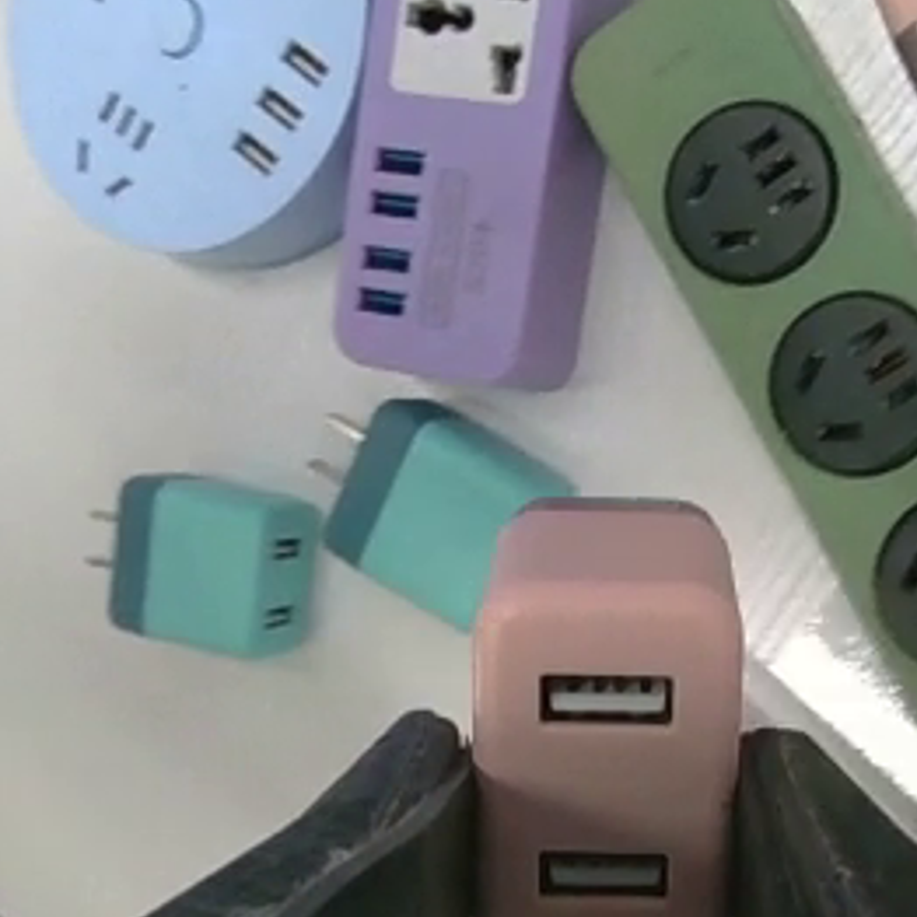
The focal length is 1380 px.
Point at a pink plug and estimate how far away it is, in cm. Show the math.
Pixel: (607, 659)
Edge pixels: (474, 735), (740, 735)
Span in pixels = 740 − 474 = 266 px
Real span ≈ 2.5 cm
Depth = focal length × real span ÷ span in pixels = 1380 × 2.5 ÷ 266 = 13.0 cm
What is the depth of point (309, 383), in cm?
35.6
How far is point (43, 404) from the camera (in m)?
0.39
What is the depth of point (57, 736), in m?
0.40
